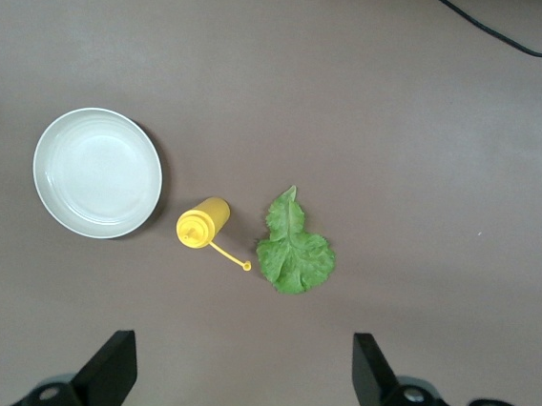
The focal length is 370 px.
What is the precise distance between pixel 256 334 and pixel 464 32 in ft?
1.851

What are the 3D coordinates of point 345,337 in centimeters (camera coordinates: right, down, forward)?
(12.5, 22.5, 61.1)

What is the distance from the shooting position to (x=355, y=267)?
592 mm

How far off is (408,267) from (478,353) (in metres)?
0.195

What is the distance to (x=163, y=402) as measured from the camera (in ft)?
2.103

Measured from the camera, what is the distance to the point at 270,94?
0.556 meters

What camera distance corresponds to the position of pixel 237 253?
596 millimetres

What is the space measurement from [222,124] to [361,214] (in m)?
0.256

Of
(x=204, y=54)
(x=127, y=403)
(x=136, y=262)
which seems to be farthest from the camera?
(x=127, y=403)

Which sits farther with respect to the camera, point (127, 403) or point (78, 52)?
point (127, 403)

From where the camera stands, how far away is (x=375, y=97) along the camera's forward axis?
1.806 ft

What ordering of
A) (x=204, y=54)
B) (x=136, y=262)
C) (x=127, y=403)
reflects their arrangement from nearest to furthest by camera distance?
(x=204, y=54)
(x=136, y=262)
(x=127, y=403)

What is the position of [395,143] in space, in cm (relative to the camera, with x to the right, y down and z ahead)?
(18.9, -9.0, 56.0)

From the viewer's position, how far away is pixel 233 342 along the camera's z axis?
619 millimetres

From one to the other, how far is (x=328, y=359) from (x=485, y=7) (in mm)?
592

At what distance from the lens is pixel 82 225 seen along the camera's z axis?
1.897 ft

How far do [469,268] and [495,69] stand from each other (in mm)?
306

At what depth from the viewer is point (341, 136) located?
561mm

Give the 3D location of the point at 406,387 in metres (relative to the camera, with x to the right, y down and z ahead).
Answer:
(0.041, 0.055, 0.109)

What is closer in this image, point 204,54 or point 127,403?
point 204,54

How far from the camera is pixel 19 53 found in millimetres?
559

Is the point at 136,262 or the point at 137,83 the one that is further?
the point at 136,262

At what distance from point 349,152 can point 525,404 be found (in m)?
0.528
